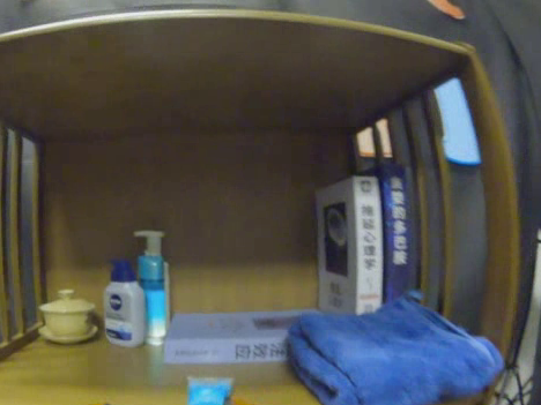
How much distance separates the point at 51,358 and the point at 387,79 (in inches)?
22.75

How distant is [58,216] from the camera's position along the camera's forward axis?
0.558 metres

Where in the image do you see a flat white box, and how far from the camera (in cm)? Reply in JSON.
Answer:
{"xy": [229, 337], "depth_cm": 41.9}

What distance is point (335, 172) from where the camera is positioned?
0.663 meters

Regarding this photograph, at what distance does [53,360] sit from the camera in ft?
1.202

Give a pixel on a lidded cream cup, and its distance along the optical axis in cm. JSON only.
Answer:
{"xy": [67, 316], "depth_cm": 43.8}

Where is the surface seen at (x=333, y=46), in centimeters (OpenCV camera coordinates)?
(7.3, -18.1, 35.3)

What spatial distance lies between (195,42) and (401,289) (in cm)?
39.9

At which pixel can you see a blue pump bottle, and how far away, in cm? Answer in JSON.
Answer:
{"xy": [152, 284], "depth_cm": 48.9}

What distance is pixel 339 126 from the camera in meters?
0.620

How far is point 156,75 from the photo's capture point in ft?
1.288

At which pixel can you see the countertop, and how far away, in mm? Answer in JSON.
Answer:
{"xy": [69, 391], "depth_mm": 285}

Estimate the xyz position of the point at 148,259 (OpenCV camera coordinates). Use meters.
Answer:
(-0.166, 0.088, 0.495)

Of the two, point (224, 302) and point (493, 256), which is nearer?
point (493, 256)

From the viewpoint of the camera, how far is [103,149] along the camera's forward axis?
0.592 meters

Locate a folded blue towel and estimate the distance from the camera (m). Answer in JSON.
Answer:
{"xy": [391, 359], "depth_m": 0.271}

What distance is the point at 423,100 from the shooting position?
44.7cm

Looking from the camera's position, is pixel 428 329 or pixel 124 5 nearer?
pixel 428 329

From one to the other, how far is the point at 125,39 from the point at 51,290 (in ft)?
1.564

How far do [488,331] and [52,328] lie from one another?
542mm

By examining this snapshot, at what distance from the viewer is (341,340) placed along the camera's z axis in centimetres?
30.9

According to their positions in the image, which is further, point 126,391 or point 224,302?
point 224,302
